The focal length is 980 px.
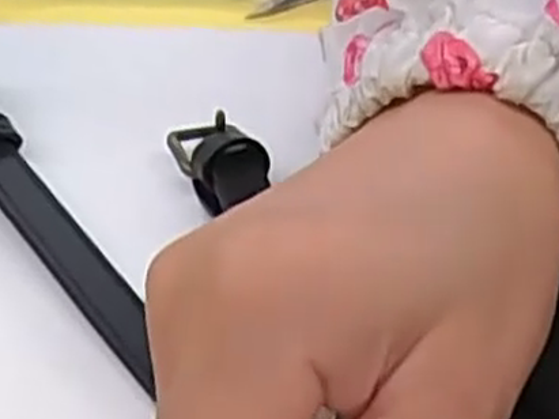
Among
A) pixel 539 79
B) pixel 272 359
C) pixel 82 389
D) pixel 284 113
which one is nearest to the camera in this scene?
pixel 272 359

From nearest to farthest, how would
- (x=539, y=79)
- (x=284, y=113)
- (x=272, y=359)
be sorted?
(x=272, y=359) → (x=539, y=79) → (x=284, y=113)

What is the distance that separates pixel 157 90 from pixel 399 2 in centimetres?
12.5

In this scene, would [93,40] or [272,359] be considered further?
[93,40]

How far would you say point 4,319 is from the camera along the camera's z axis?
0.810 ft

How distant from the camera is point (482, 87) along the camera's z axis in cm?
18.5

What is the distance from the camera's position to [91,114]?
0.301 metres

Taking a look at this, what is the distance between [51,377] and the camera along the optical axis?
0.780 feet

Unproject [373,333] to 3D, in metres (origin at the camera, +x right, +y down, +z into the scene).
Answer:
(0.014, 0.019, 0.152)

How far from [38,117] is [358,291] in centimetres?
17.6

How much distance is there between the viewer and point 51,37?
32.4 cm

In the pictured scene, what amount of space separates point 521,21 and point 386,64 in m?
0.028

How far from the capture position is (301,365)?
0.146 m

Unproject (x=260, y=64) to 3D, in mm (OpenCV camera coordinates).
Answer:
(-6, -48, 320)

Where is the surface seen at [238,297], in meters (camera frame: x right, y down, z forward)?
(-0.006, 0.013, 0.147)

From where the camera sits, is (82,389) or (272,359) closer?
(272,359)

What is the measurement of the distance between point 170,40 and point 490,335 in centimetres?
19.3

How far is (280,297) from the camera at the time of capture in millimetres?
147

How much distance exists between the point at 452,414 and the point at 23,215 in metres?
0.146

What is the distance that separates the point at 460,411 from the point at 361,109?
69 mm

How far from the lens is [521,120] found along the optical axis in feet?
0.605

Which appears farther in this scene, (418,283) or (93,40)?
(93,40)

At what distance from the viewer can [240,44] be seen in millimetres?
326
